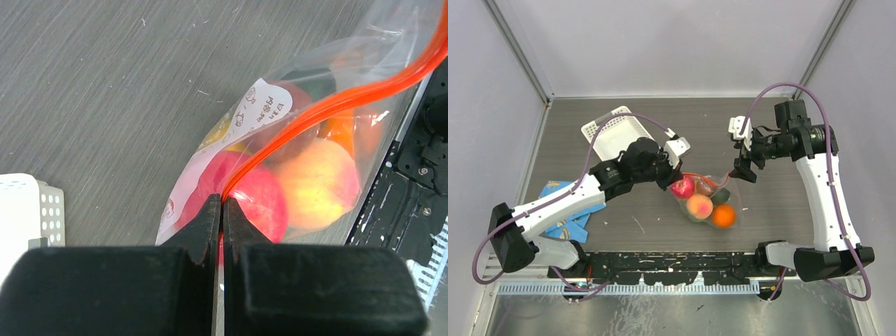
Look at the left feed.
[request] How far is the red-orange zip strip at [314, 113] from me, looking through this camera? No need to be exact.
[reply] About 5 inches.
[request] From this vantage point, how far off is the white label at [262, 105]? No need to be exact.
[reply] About 7 inches.
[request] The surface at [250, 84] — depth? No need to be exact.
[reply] About 15 inches.
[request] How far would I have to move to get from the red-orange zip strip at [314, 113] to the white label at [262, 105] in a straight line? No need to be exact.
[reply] About 2 inches.
